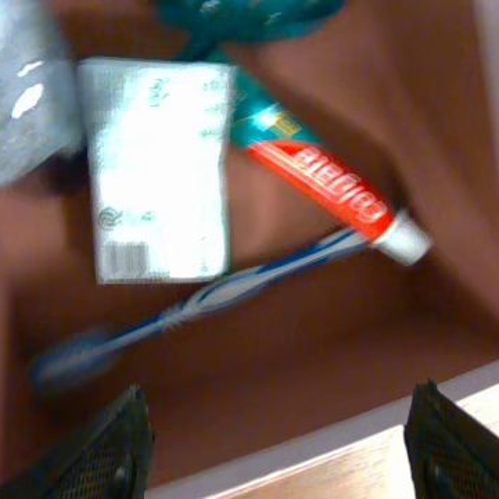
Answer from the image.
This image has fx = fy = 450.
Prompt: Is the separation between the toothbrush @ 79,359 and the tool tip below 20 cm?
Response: yes

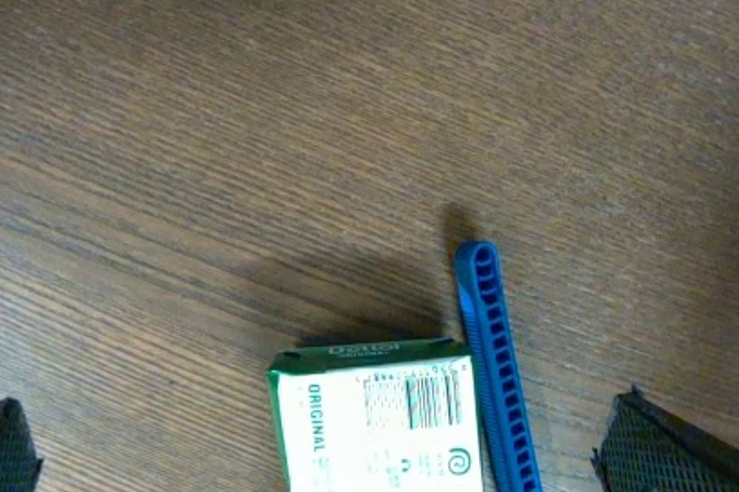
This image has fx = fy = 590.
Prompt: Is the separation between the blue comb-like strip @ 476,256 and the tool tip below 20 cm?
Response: yes

